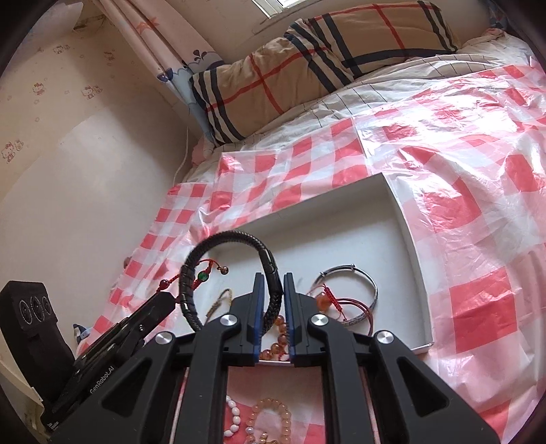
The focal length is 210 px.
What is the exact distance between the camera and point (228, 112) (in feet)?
2.508

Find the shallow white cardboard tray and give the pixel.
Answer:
(411, 253)

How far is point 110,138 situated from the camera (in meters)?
0.687

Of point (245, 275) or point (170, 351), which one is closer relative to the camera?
point (170, 351)

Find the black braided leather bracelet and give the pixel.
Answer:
(269, 269)

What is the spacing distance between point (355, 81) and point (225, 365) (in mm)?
826

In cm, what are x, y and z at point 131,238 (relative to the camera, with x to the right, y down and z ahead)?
(-60.0, 4.0, 73.4)

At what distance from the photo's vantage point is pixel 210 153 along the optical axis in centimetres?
89.0

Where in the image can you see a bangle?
(355, 290)

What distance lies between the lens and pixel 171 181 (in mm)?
962

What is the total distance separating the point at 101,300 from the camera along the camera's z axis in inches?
21.97

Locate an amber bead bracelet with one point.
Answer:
(282,338)

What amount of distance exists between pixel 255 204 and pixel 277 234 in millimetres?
169

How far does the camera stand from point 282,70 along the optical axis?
619 mm

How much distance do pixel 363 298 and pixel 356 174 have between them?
19.2 centimetres

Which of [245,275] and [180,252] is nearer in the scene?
[245,275]

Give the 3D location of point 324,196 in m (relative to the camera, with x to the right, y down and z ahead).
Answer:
(0.059, -0.039, 0.244)

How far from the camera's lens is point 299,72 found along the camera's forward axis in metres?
0.605

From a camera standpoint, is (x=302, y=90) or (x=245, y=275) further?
(x=302, y=90)

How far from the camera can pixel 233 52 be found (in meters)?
0.725

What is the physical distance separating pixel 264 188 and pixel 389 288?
35.7cm
